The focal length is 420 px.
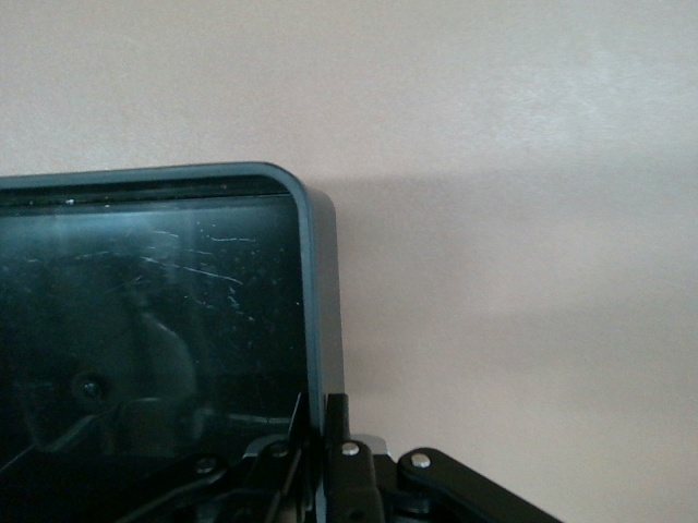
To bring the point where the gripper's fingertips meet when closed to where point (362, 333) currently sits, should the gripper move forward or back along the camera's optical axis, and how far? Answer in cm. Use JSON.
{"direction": "forward", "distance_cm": 7.3}

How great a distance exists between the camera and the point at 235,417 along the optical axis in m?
0.223

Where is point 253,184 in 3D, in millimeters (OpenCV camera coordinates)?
(-36, -29, 154)

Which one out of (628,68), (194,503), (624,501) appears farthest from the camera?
(624,501)

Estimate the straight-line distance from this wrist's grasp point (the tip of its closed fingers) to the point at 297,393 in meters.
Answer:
0.060

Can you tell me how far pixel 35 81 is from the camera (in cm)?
21.4

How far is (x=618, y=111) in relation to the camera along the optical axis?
0.210 metres

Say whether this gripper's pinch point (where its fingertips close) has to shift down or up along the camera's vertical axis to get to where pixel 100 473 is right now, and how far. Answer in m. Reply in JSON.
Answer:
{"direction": "down", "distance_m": 0.058}

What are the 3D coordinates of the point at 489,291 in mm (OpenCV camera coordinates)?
(75, 15, 231)

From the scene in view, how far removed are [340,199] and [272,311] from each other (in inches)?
2.67

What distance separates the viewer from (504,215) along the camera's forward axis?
8.76 inches

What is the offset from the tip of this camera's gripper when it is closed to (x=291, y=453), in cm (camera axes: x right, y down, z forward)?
(-0.6, -0.7, -4.8)

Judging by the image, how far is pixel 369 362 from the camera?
9.45 inches

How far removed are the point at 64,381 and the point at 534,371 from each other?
0.259 meters

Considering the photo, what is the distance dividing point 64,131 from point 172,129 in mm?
57

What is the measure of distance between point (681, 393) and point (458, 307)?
0.137 metres

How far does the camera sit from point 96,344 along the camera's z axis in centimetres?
22.0

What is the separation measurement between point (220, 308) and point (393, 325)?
93 mm

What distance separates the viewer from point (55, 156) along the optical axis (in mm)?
221

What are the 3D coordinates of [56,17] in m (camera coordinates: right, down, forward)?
(-0.147, -0.122, 0.208)

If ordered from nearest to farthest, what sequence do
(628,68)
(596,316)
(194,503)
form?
(194,503) → (628,68) → (596,316)

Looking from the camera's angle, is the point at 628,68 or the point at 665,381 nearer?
the point at 628,68

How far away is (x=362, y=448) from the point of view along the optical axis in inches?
4.64

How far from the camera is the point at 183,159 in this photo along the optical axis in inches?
8.62

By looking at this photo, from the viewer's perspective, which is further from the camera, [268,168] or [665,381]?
[665,381]

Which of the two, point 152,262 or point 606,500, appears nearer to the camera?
point 152,262
